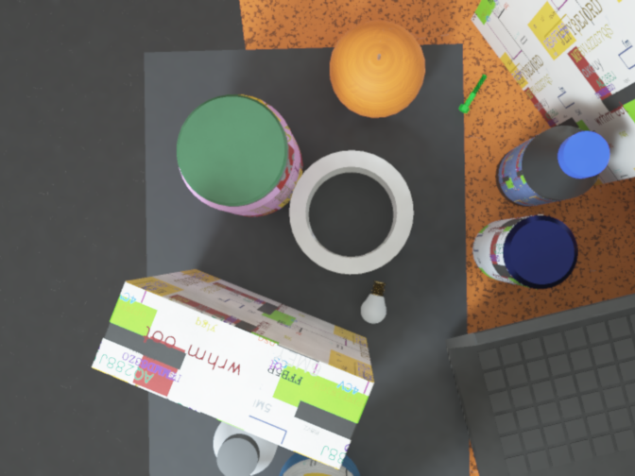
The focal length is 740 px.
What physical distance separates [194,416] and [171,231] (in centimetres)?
16.8

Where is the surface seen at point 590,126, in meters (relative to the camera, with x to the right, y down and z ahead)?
(0.211, -0.087, 0.573)

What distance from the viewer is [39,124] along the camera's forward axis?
1.623 metres

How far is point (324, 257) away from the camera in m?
0.613

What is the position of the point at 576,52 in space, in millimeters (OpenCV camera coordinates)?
(179, -128, 511)

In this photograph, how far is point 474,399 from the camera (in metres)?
0.643

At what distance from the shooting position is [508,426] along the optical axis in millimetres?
640

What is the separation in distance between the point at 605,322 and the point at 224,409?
14.12 inches

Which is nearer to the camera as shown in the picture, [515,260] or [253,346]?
[253,346]

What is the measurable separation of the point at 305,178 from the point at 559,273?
21.6 centimetres

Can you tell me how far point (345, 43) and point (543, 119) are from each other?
0.635ft

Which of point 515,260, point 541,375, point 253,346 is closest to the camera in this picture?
point 253,346

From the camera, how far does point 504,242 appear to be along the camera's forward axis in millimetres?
527

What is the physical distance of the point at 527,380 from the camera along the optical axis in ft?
2.103

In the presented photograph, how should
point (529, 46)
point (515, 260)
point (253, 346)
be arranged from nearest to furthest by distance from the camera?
point (253, 346)
point (515, 260)
point (529, 46)

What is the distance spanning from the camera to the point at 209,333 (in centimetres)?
45.3

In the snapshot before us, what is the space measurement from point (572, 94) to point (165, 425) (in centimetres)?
44.5

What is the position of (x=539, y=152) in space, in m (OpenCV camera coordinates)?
(0.158, -0.061, 0.529)

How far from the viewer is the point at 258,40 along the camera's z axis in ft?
2.186

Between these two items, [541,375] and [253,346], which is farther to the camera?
[541,375]

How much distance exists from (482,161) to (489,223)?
0.184ft

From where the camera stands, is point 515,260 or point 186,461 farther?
point 186,461

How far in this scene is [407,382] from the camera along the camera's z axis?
65.7 centimetres
